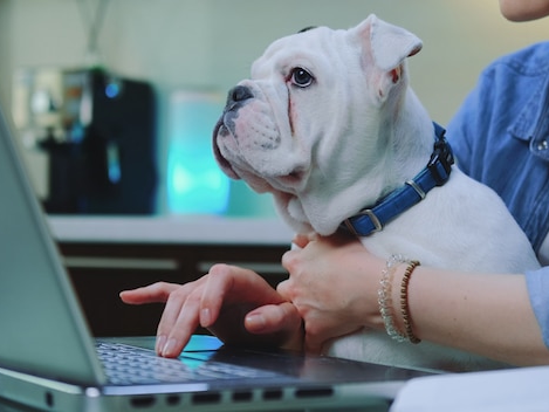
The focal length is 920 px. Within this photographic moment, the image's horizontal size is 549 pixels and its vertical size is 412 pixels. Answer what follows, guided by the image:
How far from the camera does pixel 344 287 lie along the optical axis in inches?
38.4

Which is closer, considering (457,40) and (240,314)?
(240,314)

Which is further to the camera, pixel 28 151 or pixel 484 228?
pixel 28 151

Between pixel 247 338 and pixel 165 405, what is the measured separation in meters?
0.52

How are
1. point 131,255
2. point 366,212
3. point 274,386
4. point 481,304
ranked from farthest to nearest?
point 131,255 → point 366,212 → point 481,304 → point 274,386

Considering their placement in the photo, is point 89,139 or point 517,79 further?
point 89,139

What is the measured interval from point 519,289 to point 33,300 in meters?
0.46

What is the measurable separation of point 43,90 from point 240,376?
2.51 meters

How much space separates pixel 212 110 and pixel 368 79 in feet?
6.04

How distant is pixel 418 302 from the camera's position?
892 mm

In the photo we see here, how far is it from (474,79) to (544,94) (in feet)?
4.88

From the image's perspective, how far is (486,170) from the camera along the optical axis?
128 cm

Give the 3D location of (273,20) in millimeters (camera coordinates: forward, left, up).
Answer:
(2928, 4, 591)

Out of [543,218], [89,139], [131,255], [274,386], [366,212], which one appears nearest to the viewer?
[274,386]

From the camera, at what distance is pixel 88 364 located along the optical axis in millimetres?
537

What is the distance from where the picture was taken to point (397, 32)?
1.02 meters

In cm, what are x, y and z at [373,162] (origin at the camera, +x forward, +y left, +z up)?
(103, -11, 5)

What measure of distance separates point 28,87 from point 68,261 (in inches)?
30.7

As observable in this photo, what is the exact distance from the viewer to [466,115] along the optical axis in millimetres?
1376

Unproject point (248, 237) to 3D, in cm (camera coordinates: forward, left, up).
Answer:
(234, 7, -8)

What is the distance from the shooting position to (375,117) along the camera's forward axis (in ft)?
3.40

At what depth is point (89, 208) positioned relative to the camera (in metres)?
2.99

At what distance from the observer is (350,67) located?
105cm
